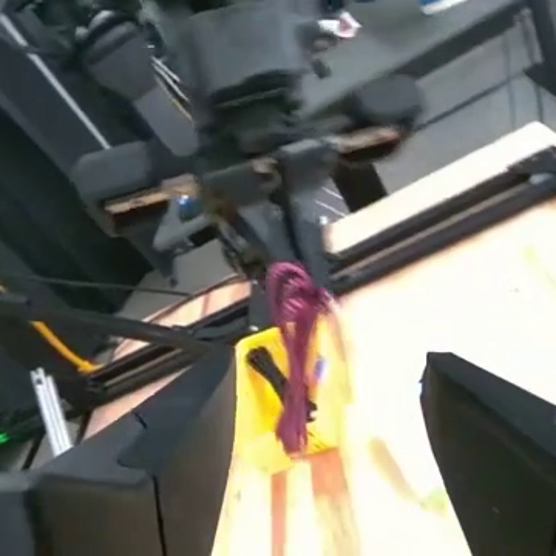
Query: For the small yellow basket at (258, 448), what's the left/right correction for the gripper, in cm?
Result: left 4.0
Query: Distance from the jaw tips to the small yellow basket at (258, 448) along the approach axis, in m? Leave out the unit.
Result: 0.305
